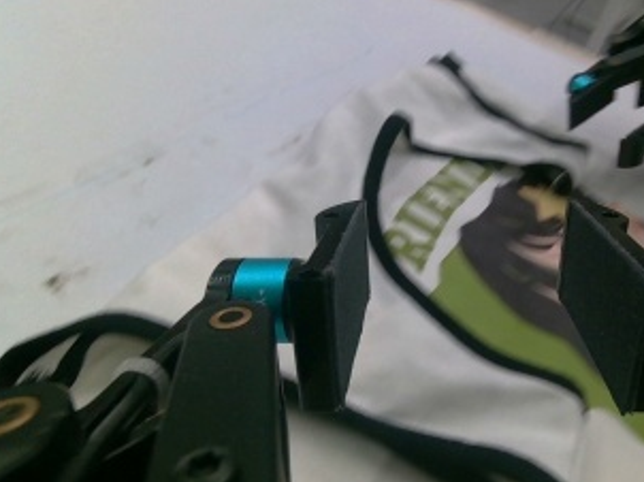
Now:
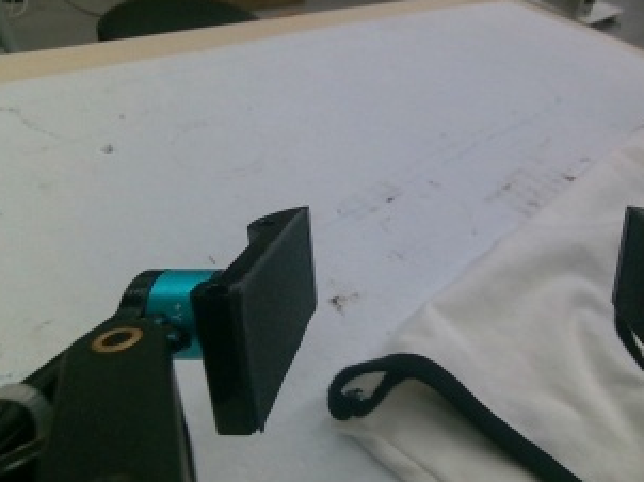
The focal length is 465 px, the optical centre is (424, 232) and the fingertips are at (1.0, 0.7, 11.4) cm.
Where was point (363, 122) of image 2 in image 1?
[127, 76]
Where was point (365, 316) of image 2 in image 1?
[93, 294]
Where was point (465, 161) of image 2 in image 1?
[252, 114]
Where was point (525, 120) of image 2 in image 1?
[329, 70]
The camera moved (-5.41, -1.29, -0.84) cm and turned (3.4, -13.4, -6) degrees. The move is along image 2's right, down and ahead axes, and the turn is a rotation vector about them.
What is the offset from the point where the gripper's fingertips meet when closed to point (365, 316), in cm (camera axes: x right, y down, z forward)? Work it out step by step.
In image 1: (93, 294)
Lens distortion: small
Without the rotation = (93, 294) rotated by (-3.4, 13.4, 6) degrees = (229, 287)
Shift in x = 229 - 365 = -136 px
Pixels from centre = 229 - 424 = -195 px
Depth = (focal length × move right - pixels from centre × move ahead) / shift = (465 × (-5.41) - (-195) × (-0.84)) / (-136) = (-2515.65 - 163.8) / (-136) = -2679.45 / (-136) = 19.7 cm
Right of the camera = (x - centre x) × depth / focal length = (365 - 424) × 19.7 / 465 = -2.5 cm
Down from the camera = (y - centre y) × depth / focal length = (316 - 232) × 19.7 / 465 = 3.6 cm
From the fingertips = (right, down, depth) - fingertips = (-2.5, 3.6, 19.7) - (1.0, 0.7, 11.4) = (-3.5, 2.9, 8.3) cm
Between the fingers? no
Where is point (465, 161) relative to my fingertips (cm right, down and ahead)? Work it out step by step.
In image 1: (252, 114)
Lens distortion: small
Without the rotation = (252, 114) rotated by (-3.4, 13.4, 6) degrees = (380, 138)
Shift in x = 380 - 465 = -85 px
Pixels from centre = 380 - 424 = -44 px
Depth = (focal length × move right - pixels from centre × move ahead) / shift = (465 × (-5.41) - (-44) × (-0.84)) / (-85) = (-2515.65 - 36.96) / (-85) = -2552.61 / (-85) = 30.0 cm
Right of the camera = (x - centre x) × depth / focal length = (465 - 424) × 30.0 / 465 = 2.6 cm
Down from the camera = (y - centre y) × depth / focal length = (161 - 232) × 30.0 / 465 = -4.6 cm
From the fingertips = (right, down, depth) - fingertips = (2.6, -4.6, 30.0) - (1.0, 0.7, 11.4) = (1.6, -5.3, 18.6) cm
Between the fingers? no
